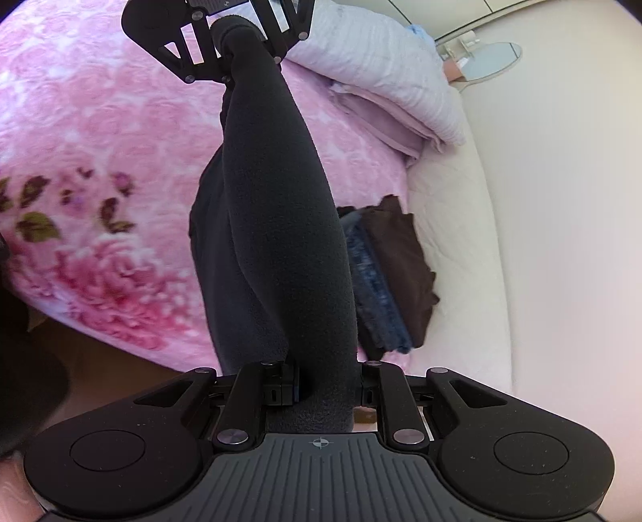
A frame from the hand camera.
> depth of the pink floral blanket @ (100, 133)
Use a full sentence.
The pink floral blanket @ (100, 133) appears at a camera distance of 42.0 cm.
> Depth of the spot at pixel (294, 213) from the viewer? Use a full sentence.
Relative to the camera, the spot at pixel (294, 213) sits at a depth of 9.7 cm.
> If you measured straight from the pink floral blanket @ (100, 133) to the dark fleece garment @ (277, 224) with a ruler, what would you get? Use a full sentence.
The estimated distance from the dark fleece garment @ (277, 224) to the pink floral blanket @ (100, 133) is 56.7 cm.
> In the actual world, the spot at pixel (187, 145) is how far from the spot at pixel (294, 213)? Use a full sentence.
The real-world distance between the spot at pixel (187, 145) and the spot at pixel (294, 213) is approximately 57.0 cm.
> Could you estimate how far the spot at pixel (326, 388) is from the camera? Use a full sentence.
From the lens, the spot at pixel (326, 388) is about 9.6 cm away.
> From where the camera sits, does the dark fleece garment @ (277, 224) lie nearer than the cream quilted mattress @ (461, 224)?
Yes.
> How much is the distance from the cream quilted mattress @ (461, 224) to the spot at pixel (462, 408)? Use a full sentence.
A straight line from the cream quilted mattress @ (461, 224) to the spot at pixel (462, 408) would be 95.3 cm long.
